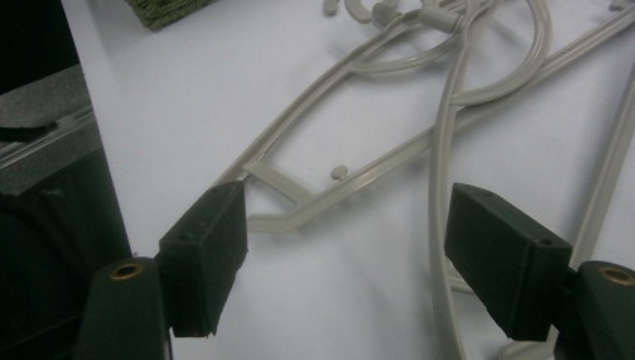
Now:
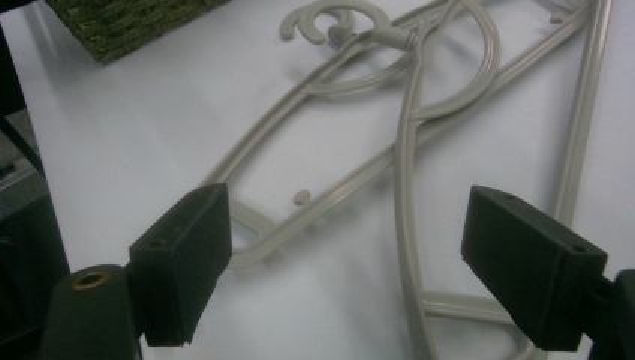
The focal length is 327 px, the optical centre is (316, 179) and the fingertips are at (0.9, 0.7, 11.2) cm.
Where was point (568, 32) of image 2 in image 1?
[627, 21]
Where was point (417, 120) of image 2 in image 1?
[457, 105]
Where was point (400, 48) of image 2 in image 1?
[446, 31]
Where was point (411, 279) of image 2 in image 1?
[439, 257]
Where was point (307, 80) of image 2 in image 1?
[350, 58]
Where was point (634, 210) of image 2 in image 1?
out of view
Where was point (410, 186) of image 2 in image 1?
[445, 170]
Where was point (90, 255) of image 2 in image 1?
[143, 216]
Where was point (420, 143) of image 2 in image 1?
[458, 128]
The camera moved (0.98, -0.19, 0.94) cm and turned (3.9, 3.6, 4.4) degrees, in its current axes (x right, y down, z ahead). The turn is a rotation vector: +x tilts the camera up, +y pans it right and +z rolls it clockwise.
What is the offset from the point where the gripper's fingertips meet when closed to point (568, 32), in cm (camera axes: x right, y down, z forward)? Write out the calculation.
Match in image 1: (627, 21)
Lens distortion: small
Corrected for the turn = (627, 21) rotated by (-3.9, -3.6, -4.4) degrees = (571, 35)
Disparity in x = 571 − 568 = 3 px, too small to triangulate
Depth by eye ≈ 22.9 cm
Right of the camera ≈ 17.8 cm
Down from the camera ≈ -10.4 cm
From the fingertips = (right, down, depth) − fingertips = (17.8, -10.4, 22.9) − (0.9, 0.7, 11.2) = (16.9, -11.1, 11.7) cm
Between the fingers? no
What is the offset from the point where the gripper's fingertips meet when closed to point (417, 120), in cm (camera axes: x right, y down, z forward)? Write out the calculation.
Match in image 1: (457, 105)
Lens distortion: small, but the shift is too small to rely on once the turn is undone
Depth by eye ≈ 18.9 cm
Right of the camera = (x − centre x) × depth ÷ focal length = (417 − 316) × 18.9 ÷ 327 = 5.8 cm
Down from the camera = (y − centre y) × depth ÷ focal length = (120 − 179) × 18.9 ÷ 327 = -3.4 cm
From the fingertips = (right, down, depth) − fingertips = (5.8, -3.4, 18.9) − (0.9, 0.7, 11.2) = (4.9, -4.1, 7.7) cm
Between the fingers? no
